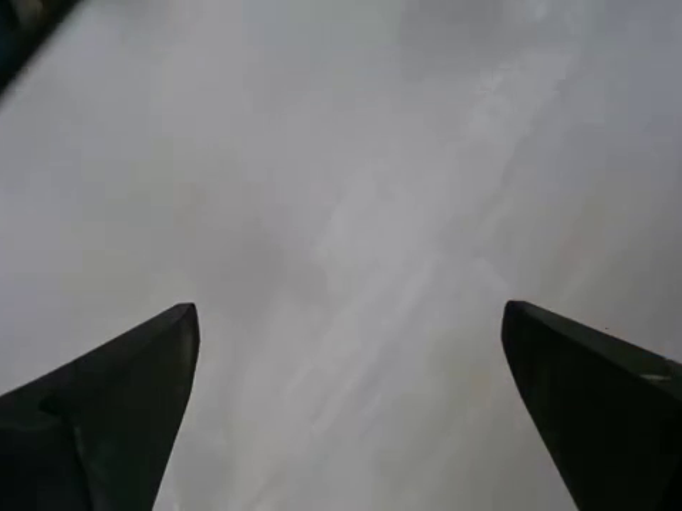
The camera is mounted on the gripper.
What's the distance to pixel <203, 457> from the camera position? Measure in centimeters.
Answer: The depth of pixel <203, 457> is 33.3 cm.
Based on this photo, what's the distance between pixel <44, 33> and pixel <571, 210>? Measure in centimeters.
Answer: Pixel <44, 33> and pixel <571, 210> are 42.8 cm apart.
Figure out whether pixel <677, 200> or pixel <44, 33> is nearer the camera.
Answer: From the camera's viewpoint, the closer of pixel <44, 33> and pixel <677, 200> is pixel <44, 33>.
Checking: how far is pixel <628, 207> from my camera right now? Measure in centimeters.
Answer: Pixel <628, 207> appears at a camera distance of 39.8 cm.
